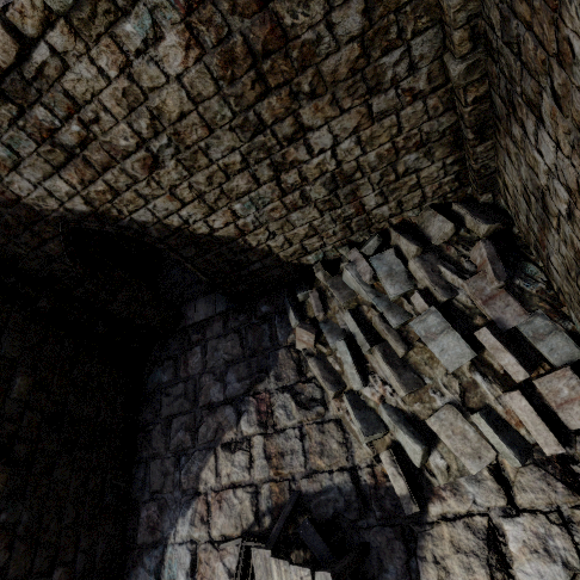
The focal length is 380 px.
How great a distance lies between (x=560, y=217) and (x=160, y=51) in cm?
499

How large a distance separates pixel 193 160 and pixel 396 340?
4268 millimetres

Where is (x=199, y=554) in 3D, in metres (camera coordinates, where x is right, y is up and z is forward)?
(-1.70, -4.94, 6.99)

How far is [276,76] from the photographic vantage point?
498 cm

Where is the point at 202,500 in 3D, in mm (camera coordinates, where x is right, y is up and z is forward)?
(-1772, -4206, 7483)

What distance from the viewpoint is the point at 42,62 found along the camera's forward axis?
454cm

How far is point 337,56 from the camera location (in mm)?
4871

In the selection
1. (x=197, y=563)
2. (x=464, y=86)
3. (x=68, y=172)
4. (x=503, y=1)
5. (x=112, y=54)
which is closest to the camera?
(x=503, y=1)

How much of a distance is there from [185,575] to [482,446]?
5738 mm

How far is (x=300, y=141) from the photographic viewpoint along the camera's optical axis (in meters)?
5.82

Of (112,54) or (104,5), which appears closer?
(104,5)

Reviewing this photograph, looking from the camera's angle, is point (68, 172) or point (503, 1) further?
point (68, 172)

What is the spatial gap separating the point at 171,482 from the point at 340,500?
12.7ft

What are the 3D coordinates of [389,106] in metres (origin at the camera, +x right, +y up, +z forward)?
(1.38, 2.58, 5.52)

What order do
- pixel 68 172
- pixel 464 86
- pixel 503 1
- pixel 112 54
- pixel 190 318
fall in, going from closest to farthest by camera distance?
1. pixel 503 1
2. pixel 112 54
3. pixel 464 86
4. pixel 68 172
5. pixel 190 318

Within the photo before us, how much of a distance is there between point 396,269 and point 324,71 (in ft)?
10.8

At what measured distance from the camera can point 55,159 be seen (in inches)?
220

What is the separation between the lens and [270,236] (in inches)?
297

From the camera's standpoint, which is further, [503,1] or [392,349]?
[392,349]

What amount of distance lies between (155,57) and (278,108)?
1.69 meters

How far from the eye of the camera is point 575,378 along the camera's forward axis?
207 inches

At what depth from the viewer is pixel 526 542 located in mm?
5040

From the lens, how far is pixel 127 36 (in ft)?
14.5
